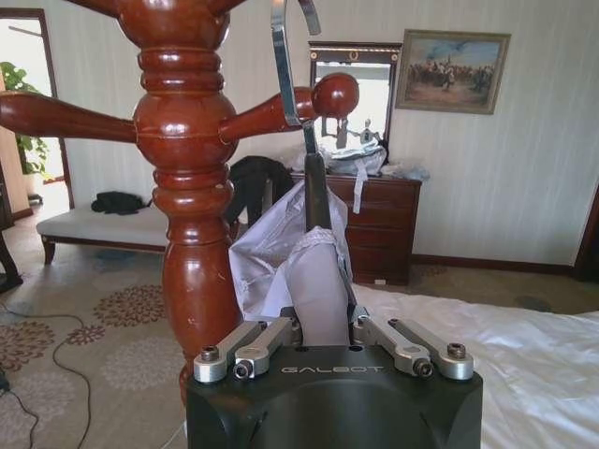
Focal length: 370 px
- pixel [392, 218] depth value (m): 2.98
- closer one (pixel [73, 377], pixel [392, 33]): pixel [73, 377]
- pixel [582, 311] depth from viewpoint (m): 2.79
- measured depth of pixel [397, 74] (m): 3.08
- pixel [392, 218] / pixel [397, 74] distance (m): 1.22
- estimated depth of pixel [36, 205] (m): 4.87
- pixel [101, 24] depth estimate (m): 3.25
